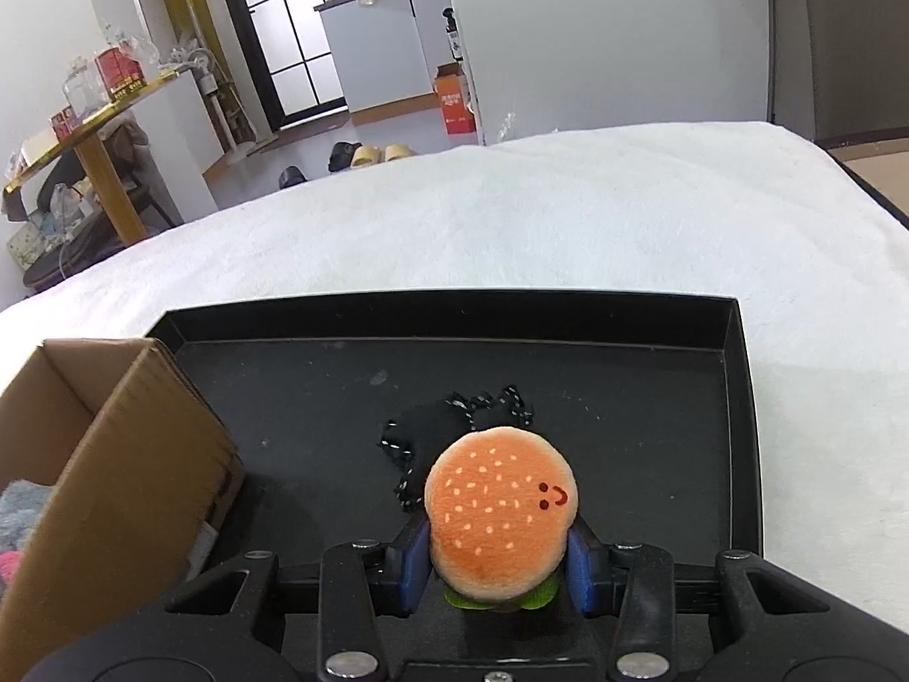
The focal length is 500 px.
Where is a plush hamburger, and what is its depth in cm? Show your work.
Location: (501, 491)
Endpoints: (501, 427), (501, 605)
Apparent span = 605 - 427 = 178 px
Real span ≈ 4.3 cm
Distance from the camera = focal length · real span / apparent span = 500 · 4.3 / 178 = 12.1 cm
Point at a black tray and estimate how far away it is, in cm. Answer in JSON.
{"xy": [637, 386], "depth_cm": 21.4}
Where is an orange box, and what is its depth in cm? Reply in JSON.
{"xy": [449, 83], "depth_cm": 160.2}
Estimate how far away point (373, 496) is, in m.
0.202
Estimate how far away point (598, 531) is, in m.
0.175
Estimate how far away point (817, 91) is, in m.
0.399
